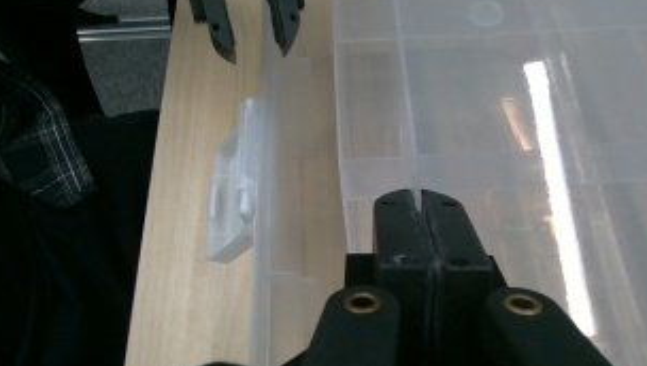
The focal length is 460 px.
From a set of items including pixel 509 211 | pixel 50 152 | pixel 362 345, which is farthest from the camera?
pixel 50 152

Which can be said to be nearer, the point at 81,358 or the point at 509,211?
the point at 509,211

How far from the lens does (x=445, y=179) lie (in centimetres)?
21.1

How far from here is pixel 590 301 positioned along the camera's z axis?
0.199 meters

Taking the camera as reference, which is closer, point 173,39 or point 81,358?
point 81,358

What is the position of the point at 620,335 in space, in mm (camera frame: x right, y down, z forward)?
(133, 68, 192)

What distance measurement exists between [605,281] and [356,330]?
0.186 meters

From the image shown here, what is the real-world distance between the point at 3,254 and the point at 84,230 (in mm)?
55

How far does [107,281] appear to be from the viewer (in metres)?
0.377

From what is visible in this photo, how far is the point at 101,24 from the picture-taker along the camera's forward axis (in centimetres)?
135.8

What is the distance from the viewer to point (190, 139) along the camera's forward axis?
0.347 m

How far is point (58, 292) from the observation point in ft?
1.164

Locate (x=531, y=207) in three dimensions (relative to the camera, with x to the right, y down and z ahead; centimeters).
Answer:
(9.8, 1.2, 20.9)

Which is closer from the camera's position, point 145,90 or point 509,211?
point 509,211

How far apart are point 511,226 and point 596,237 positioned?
42 millimetres

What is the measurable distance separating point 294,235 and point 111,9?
1.362 meters

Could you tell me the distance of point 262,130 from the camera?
0.734 ft

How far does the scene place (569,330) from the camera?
6.2cm

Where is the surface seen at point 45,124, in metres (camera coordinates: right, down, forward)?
(-0.234, -0.049, 0.415)

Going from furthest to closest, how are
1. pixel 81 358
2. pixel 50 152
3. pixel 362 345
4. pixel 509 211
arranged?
pixel 50 152, pixel 81 358, pixel 509 211, pixel 362 345

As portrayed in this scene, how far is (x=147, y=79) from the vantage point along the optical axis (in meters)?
1.269

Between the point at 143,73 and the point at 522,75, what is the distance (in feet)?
4.006

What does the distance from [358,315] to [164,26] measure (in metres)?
1.427
